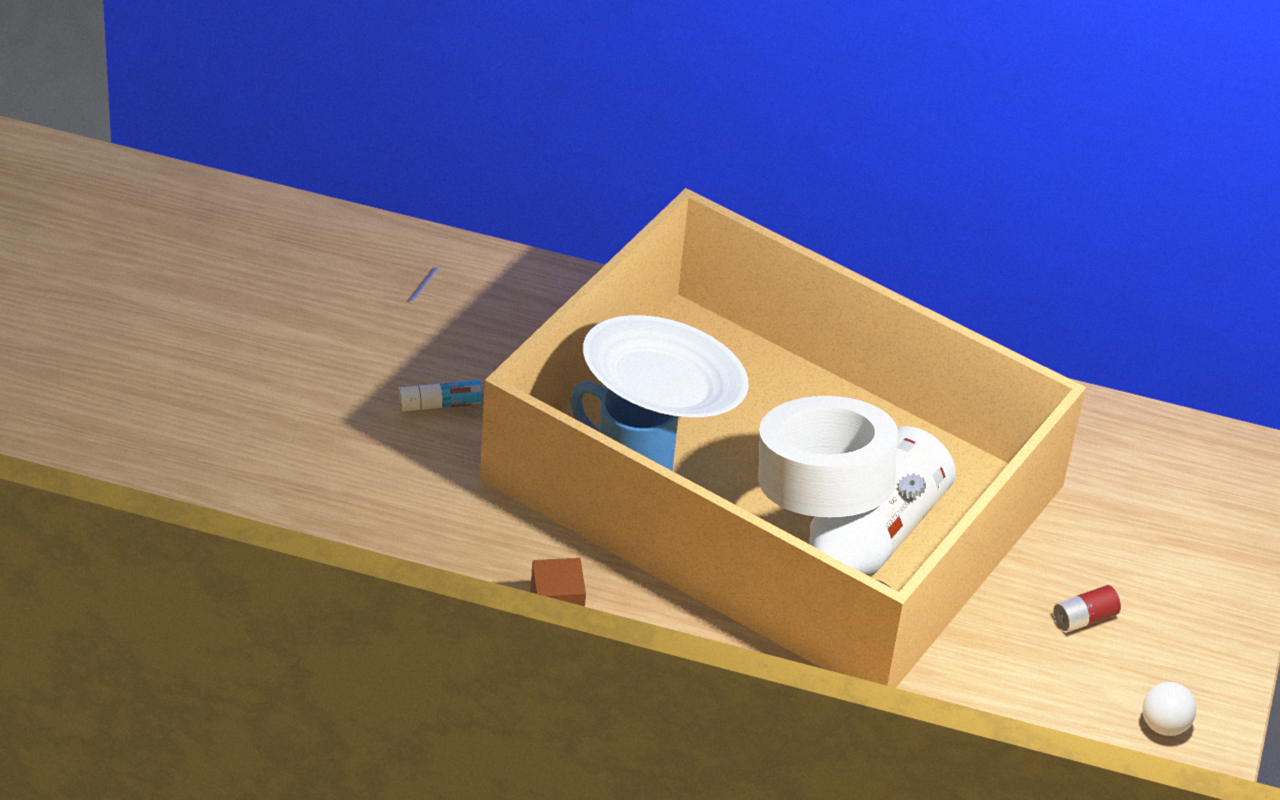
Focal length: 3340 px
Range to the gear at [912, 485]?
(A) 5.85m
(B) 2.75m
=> B
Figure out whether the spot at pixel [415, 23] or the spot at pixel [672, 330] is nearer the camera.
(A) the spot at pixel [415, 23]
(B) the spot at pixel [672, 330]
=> B
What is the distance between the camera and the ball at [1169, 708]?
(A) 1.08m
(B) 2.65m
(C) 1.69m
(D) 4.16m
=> B
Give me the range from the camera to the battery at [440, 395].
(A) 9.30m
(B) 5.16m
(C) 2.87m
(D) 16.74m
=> C
